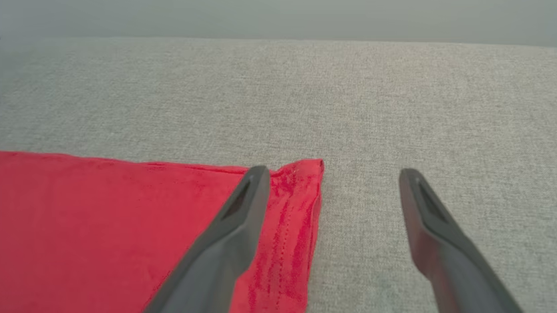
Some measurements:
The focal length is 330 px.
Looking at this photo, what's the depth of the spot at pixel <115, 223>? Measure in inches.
7.3 in
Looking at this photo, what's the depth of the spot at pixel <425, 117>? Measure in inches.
8.5 in
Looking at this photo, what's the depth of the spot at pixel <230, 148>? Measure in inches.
8.4 in
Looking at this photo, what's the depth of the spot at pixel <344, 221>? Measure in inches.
6.7 in
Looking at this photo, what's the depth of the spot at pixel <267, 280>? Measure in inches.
5.9 in
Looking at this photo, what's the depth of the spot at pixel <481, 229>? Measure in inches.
6.1 in
